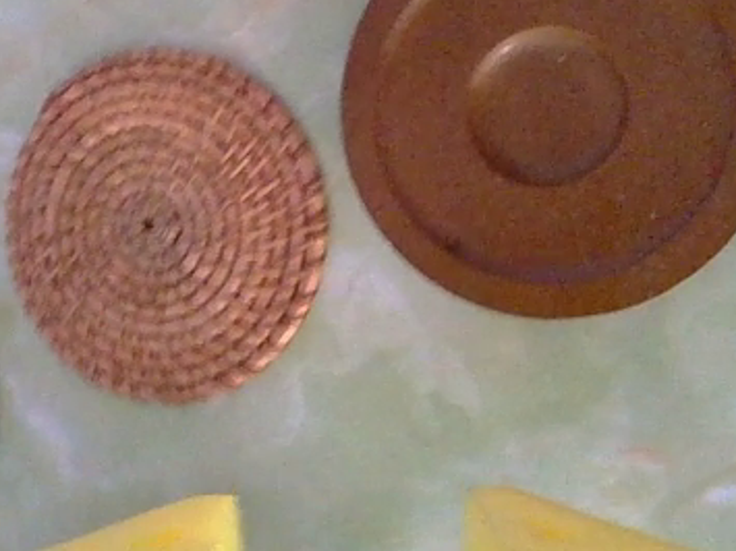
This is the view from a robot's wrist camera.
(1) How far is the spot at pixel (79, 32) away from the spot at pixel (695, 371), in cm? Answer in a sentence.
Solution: The spot at pixel (79, 32) and the spot at pixel (695, 371) are 20.5 centimeters apart.
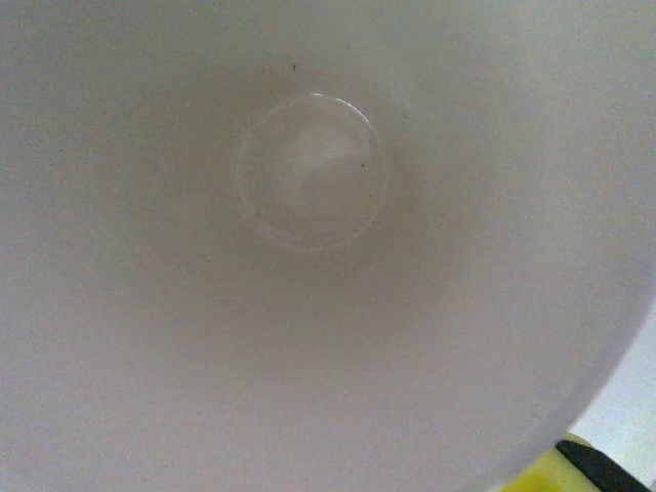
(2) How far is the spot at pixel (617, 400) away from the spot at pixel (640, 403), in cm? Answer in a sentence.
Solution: The spot at pixel (617, 400) and the spot at pixel (640, 403) are 0.7 centimeters apart.
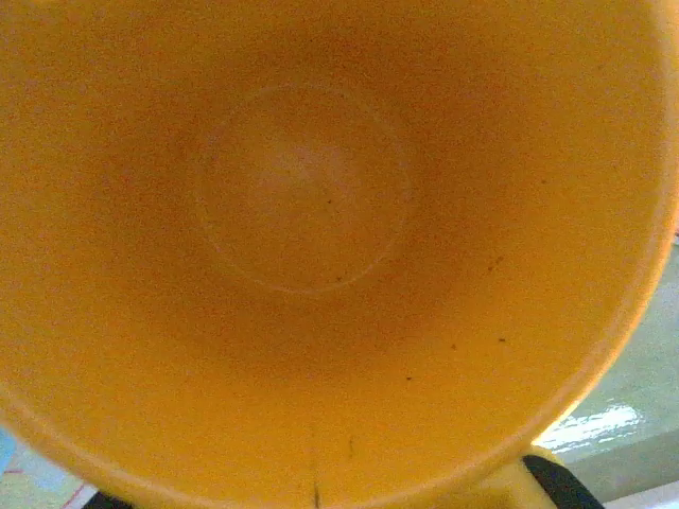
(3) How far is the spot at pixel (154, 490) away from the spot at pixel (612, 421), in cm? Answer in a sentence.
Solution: The spot at pixel (154, 490) and the spot at pixel (612, 421) are 17.0 centimeters apart.
